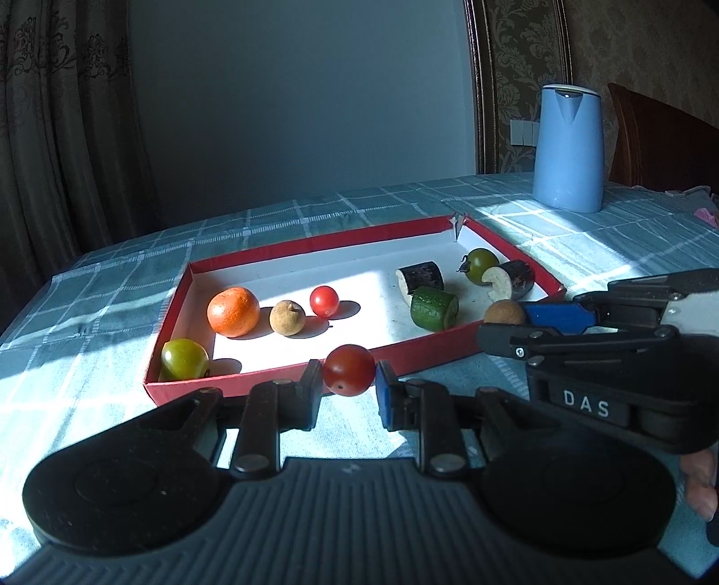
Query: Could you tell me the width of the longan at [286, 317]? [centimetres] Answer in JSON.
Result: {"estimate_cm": 2.8}
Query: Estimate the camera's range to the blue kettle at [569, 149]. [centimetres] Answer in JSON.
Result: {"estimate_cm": 45.6}
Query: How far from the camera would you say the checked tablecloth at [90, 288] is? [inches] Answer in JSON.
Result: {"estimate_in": 15.0}
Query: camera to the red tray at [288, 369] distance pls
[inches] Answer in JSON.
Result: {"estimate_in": 7.3}
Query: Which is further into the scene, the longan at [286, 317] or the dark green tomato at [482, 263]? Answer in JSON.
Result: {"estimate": "dark green tomato"}
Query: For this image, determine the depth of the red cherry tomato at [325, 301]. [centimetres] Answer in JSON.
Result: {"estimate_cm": 27.0}
